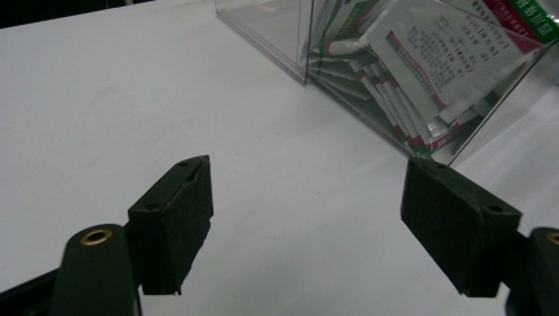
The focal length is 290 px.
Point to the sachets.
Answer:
(422, 73)

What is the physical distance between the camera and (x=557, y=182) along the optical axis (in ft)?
0.963

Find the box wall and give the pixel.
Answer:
(284, 45)

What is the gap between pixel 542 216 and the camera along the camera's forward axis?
26.6cm
